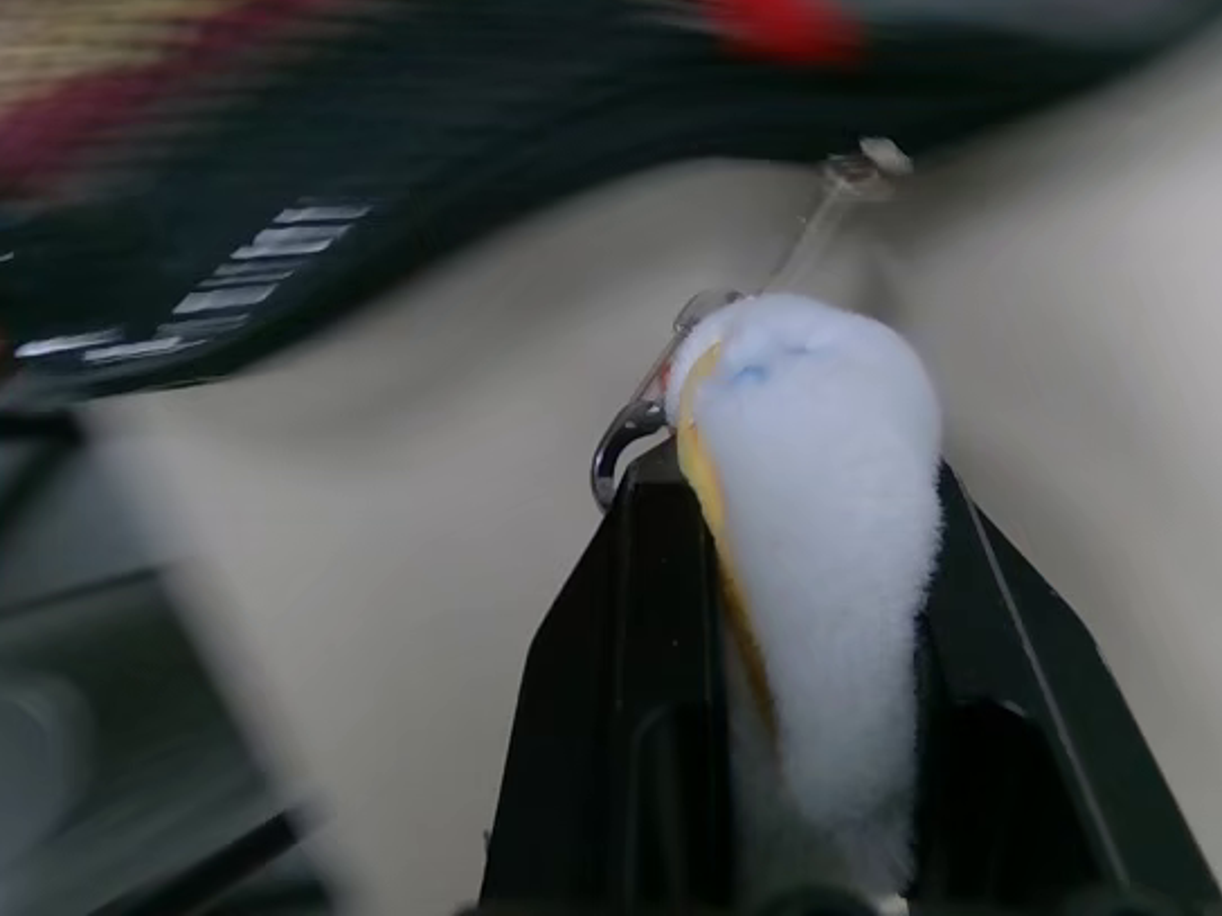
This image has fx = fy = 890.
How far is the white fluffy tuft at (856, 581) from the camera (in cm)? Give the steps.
Physical span: about 1.5 cm
Endpoints: (733, 622), (934, 556)
Apparent span = sqrt((934 - 733)^2 + (622 - 556)^2) = 212 px
Distance = focal length * physical span / apparent span = 890 * 1.5 / 212 = 6.3 cm
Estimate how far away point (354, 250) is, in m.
0.132
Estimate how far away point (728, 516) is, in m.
0.067
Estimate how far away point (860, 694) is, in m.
0.061
